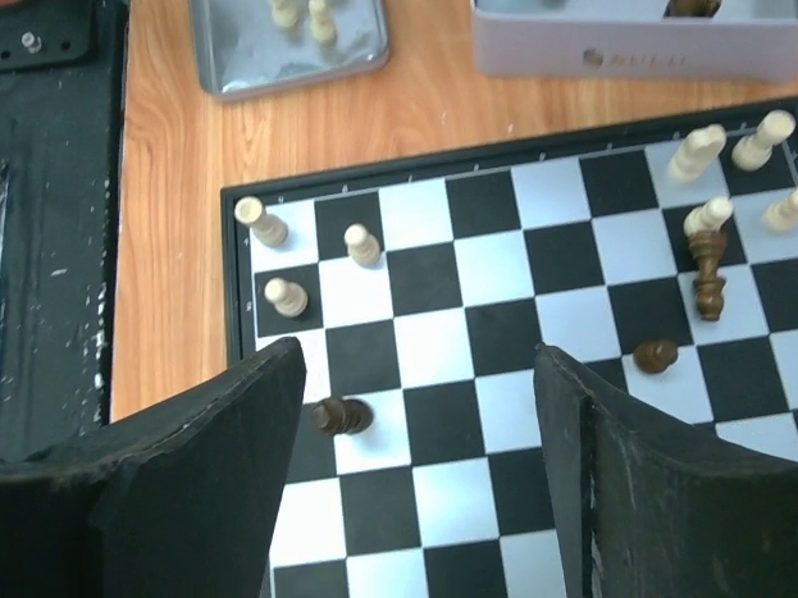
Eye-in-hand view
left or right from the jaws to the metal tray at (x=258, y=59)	Left.
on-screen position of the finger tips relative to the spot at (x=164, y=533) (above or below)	Above.
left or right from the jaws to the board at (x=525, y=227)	Right.
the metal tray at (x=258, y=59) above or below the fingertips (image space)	Above.
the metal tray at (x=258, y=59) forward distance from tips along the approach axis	245 mm.
